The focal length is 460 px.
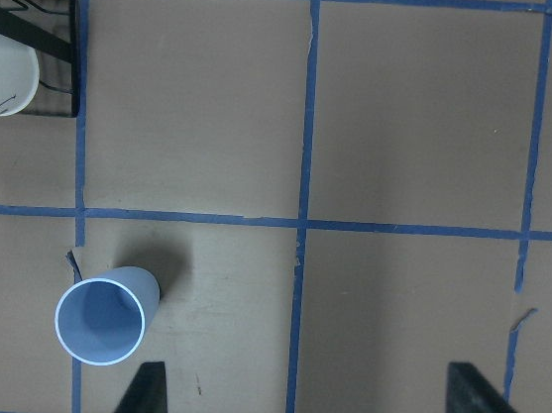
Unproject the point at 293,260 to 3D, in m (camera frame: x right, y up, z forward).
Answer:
(0.019, -0.060, 0.503)

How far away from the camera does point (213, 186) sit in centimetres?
49.5

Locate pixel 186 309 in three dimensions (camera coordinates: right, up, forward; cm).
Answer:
(-9.9, -11.4, 50.7)

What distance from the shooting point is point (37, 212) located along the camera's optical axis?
495 mm

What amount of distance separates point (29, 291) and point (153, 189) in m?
0.18

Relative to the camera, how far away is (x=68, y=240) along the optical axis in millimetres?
499

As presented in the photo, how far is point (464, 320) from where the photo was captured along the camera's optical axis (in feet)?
1.67

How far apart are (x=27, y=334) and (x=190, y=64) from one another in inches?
13.73

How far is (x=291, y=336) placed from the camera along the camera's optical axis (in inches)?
20.09

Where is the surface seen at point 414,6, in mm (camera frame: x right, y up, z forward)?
(144, 208, 481)

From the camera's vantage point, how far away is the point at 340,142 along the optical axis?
19.39 inches

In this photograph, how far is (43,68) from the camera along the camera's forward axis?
0.47 metres

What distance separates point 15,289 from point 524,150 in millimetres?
575

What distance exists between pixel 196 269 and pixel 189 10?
275mm

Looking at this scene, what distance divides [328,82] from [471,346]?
0.33 m

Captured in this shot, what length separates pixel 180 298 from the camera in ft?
1.66

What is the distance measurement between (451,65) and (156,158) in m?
0.33

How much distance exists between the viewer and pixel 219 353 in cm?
51.1

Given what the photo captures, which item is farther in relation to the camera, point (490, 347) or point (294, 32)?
point (490, 347)
